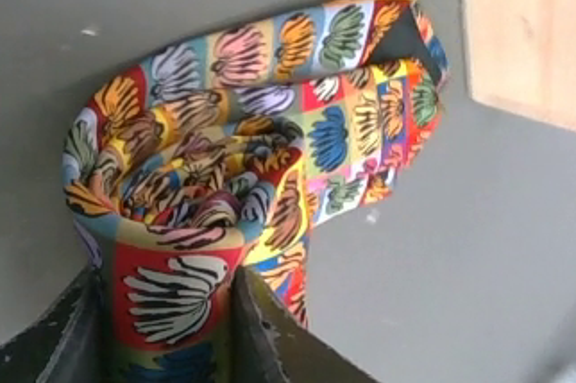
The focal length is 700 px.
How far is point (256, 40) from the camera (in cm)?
18.5
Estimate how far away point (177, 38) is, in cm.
17.4
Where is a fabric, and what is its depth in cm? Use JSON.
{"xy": [206, 161], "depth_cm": 16.3}
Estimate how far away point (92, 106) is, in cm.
15.5
